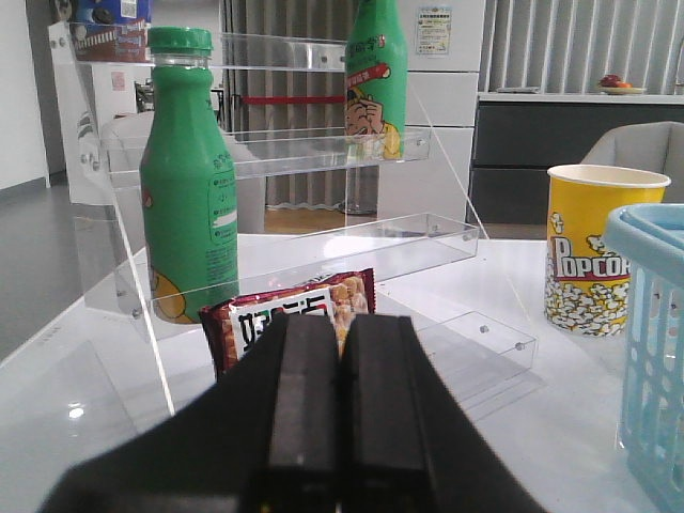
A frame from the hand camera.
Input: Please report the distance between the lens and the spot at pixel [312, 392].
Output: ~83 mm
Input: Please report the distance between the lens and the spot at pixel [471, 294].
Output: ~707 mm
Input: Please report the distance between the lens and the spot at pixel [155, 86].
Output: ~355 mm
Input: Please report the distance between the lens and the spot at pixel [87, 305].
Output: ~630 mm
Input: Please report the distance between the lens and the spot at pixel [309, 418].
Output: ~77 mm
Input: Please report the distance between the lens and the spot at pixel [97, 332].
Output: ~587 mm
